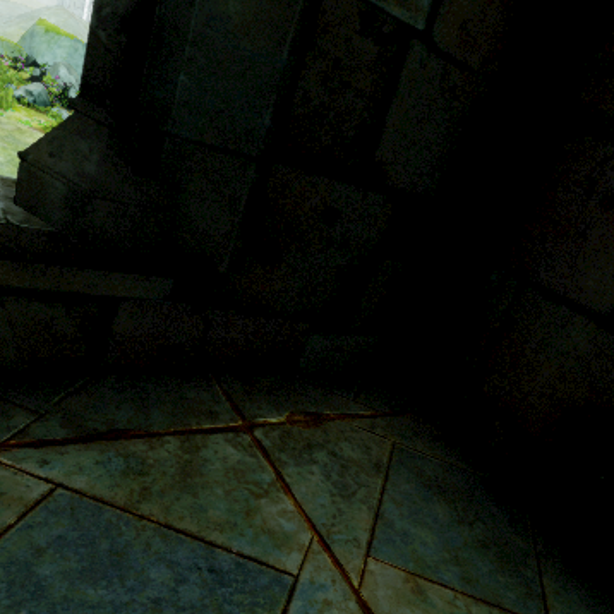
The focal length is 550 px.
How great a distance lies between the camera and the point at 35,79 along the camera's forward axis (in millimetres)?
25129

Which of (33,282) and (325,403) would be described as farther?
(325,403)

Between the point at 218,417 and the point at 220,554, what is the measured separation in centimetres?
46

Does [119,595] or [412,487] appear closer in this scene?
[119,595]

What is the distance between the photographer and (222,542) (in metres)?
1.11

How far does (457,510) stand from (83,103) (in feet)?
4.37

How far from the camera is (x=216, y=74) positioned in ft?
4.17

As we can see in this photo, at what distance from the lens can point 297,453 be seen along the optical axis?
145cm

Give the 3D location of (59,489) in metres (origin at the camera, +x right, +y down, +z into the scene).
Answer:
(-0.47, 0.36, 1.12)

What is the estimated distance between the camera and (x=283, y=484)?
1.32 m

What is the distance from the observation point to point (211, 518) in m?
1.16

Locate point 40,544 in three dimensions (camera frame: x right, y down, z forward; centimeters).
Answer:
(-45, 42, 100)

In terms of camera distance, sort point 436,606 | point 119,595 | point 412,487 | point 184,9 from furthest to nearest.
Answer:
1. point 412,487
2. point 184,9
3. point 436,606
4. point 119,595

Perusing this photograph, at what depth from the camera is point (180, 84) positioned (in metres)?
1.25

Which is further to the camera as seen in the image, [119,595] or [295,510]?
[295,510]

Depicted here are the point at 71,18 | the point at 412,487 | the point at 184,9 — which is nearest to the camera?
the point at 184,9

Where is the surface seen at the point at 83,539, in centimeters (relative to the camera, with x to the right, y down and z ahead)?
(-40, 43, 103)

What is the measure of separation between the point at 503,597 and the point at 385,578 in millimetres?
301

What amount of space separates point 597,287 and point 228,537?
3.68 ft

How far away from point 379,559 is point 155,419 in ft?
2.11

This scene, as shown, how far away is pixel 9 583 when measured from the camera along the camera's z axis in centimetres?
92

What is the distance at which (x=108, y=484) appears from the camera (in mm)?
1169

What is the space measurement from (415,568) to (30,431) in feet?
2.93
